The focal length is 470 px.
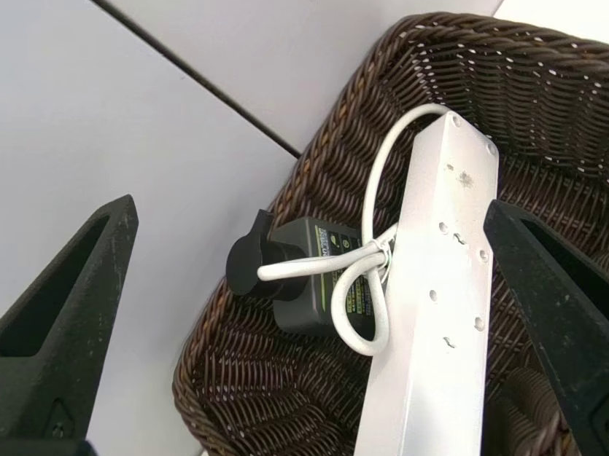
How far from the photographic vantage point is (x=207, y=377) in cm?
31.0

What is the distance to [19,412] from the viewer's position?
6.1 centimetres

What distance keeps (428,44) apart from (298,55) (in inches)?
3.36

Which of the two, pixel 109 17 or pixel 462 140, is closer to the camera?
pixel 109 17

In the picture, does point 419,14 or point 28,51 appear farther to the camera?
point 419,14

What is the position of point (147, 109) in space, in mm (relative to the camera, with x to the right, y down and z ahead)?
(-77, -58, 224)

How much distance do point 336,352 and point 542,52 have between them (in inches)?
9.43

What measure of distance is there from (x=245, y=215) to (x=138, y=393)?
143mm

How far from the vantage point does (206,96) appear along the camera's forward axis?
0.796 feet

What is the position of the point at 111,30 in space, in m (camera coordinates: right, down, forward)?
(-0.083, -0.085, 0.195)

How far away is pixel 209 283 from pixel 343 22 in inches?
7.25

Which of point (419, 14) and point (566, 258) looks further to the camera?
point (419, 14)

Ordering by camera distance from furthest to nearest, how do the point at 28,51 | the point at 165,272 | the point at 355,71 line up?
1. the point at 355,71
2. the point at 165,272
3. the point at 28,51

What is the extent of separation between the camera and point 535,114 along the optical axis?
11.47 inches

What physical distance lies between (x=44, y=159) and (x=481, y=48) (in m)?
0.241

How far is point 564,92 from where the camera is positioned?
10.37 inches

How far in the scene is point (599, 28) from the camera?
13.70 inches

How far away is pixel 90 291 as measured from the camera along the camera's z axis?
0.087m

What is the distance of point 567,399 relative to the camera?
0.093 meters

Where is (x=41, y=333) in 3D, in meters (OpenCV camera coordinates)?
(-0.047, 0.019, 0.080)

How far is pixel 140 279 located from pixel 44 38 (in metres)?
0.139

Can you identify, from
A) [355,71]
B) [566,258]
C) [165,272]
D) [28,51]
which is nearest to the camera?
[566,258]

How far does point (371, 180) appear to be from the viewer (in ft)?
1.018
